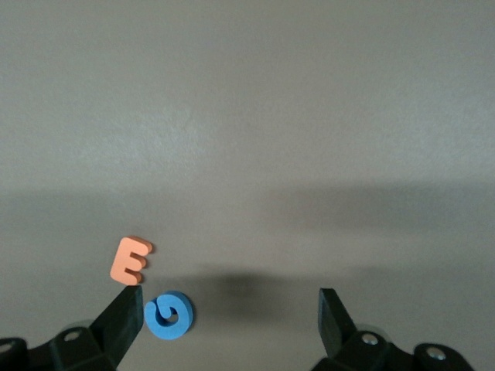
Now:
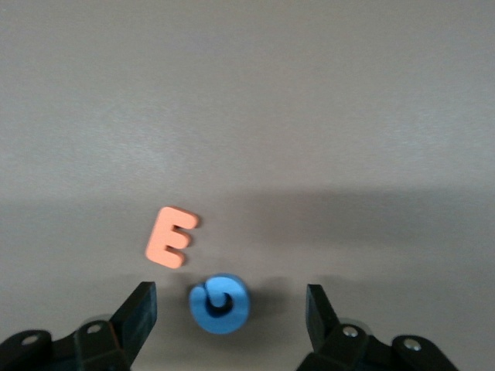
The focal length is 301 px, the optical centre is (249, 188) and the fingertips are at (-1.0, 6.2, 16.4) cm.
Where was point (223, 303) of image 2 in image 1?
[170, 315]
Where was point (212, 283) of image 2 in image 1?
[161, 299]
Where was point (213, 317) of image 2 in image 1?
[162, 326]
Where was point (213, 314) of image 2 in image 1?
[162, 324]
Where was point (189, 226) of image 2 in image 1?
[145, 252]
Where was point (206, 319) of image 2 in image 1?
[156, 327]
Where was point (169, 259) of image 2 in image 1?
[129, 279]
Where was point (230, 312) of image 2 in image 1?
[176, 322]
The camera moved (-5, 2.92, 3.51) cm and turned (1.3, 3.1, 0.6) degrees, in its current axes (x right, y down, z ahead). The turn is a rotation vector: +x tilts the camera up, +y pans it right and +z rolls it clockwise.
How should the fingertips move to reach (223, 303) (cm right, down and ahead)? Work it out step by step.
Match in image 1: (170, 315)
Lens distortion: small
Without the rotation = (170, 315) rotated by (-1.3, -3.1, -0.6) degrees = (153, 326)
Shift in x = 153 − 223 = -70 px
Pixels from centre = 153 − 249 = -96 px
Depth = (focal length × move right − pixels from centre × move ahead) / shift = (301 × (-5) − (-96) × 3.51) / (-70) = (-1505 − (-336.96)) / (-70) = -1168.04 / (-70) = 16.7 cm
Right of the camera = (x − centre x) × depth / focal length = (223 − 249) × 16.7 / 301 = -1.4 cm
Down from the camera = (y − centre y) × depth / focal length = (303 − 188) × 16.7 / 301 = 6.4 cm
From the fingertips = (right, down, depth) − fingertips = (-1.4, 6.4, 16.7) − (-1.0, 6.2, 16.4) = (-0.4, 0.2, 0.3) cm
If I closed now, would that point be between the fingertips? yes
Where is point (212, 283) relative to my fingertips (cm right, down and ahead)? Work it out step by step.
Match in image 1: (161, 299)
Lens distortion: small
Without the rotation = (161, 299) rotated by (-1.3, -3.1, -0.6) degrees = (143, 310)
Shift in x = 143 − 212 = -69 px
Pixels from centre = 143 − 249 = -106 px
Depth = (focal length × move right − pixels from centre × move ahead) / shift = (301 × (-5) − (-106) × 3.51) / (-69) = (-1505 − (-372.06)) / (-69) = -1132.94 / (-69) = 16.4 cm
Right of the camera = (x − centre x) × depth / focal length = (212 − 249) × 16.4 / 301 = -2.0 cm
Down from the camera = (y − centre y) × depth / focal length = (283 − 188) × 16.4 / 301 = 5.2 cm
From the fingertips = (right, down, depth) − fingertips = (-2.0, 5.2, 16.4) − (-1.0, 6.2, 16.4) = (-1.0, -1.0, 0.0) cm
If I closed now, would that point be between the fingertips? maybe
